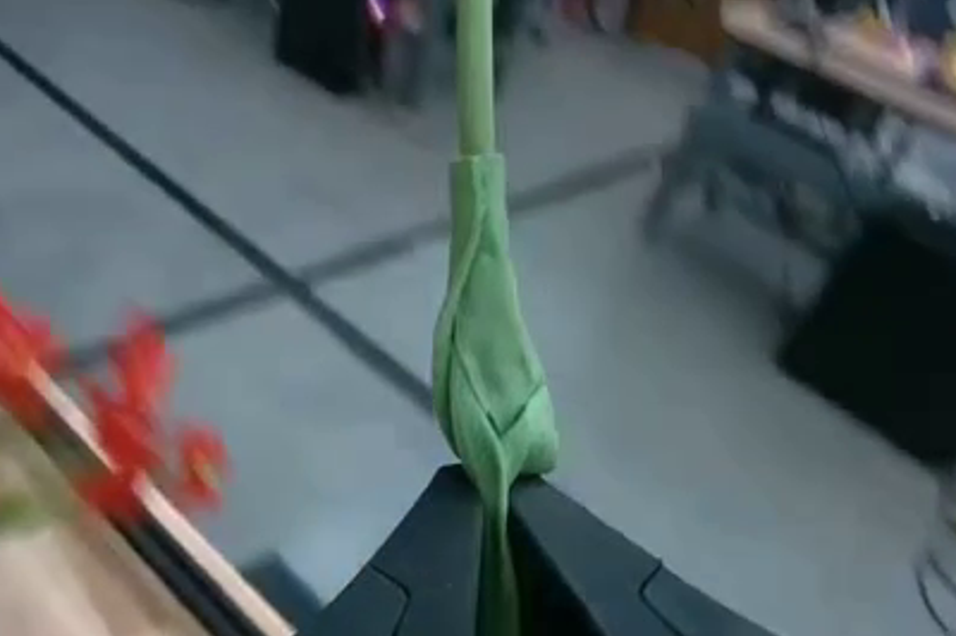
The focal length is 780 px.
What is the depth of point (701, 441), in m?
2.11
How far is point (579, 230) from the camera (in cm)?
284.5
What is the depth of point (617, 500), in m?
1.87
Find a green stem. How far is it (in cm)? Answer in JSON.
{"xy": [488, 407], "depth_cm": 10.1}
